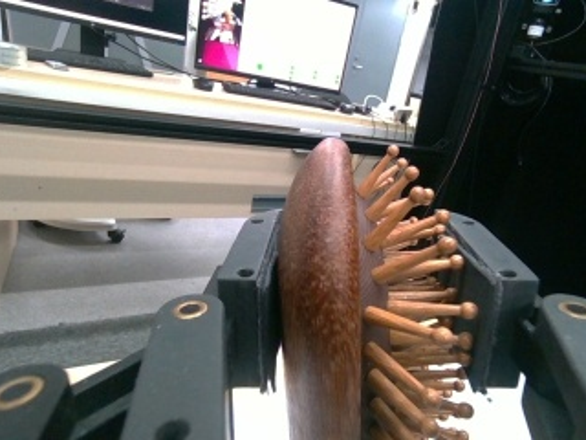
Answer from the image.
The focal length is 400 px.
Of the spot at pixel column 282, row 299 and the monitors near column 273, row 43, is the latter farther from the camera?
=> yes
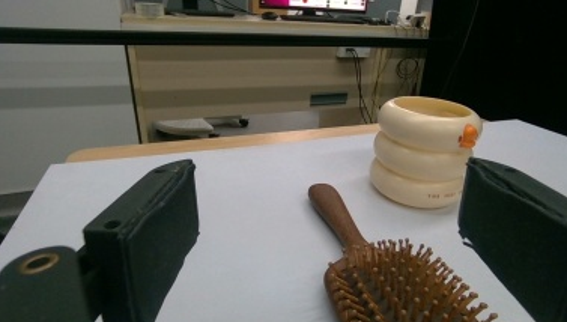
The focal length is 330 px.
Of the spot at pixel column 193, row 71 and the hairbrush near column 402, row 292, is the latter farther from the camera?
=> no
